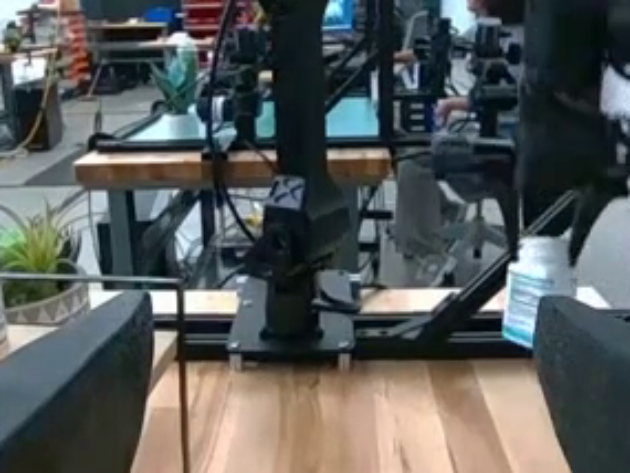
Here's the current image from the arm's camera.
[INFO] the point at (138,224) z-depth: 1939mm
[INFO] the point at (116,175) depth (from camera): 1750mm
[INFO] depth reading for the point at (412,410): 650mm
[INFO] lens-to-point at (284,34) distance: 642mm
[INFO] closest to lens, the point at (63,131) or the point at (235,452): the point at (235,452)
[INFO] sensor-to-point at (602,173) distance: 524mm
